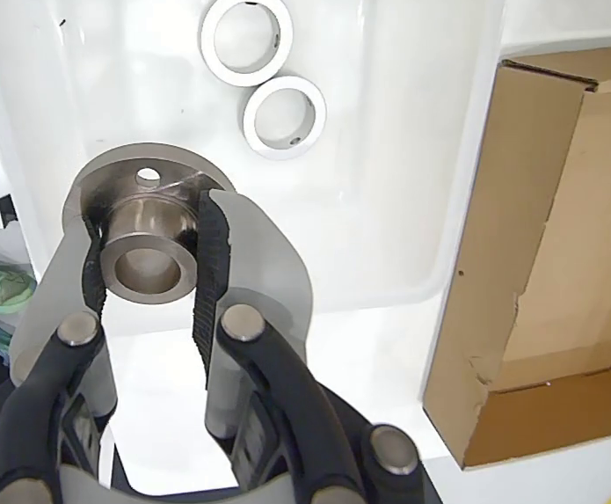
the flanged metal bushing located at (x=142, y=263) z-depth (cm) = 11.9
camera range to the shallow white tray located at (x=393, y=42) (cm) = 25.6
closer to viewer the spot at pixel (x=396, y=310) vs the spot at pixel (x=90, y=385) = spot at pixel (x=90, y=385)
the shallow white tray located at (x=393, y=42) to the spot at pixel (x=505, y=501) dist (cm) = 270.8
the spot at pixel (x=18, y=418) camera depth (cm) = 6.1
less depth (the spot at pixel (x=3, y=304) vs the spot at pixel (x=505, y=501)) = spot at pixel (x=3, y=304)
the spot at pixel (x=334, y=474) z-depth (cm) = 6.8
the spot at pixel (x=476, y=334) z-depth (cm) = 34.7
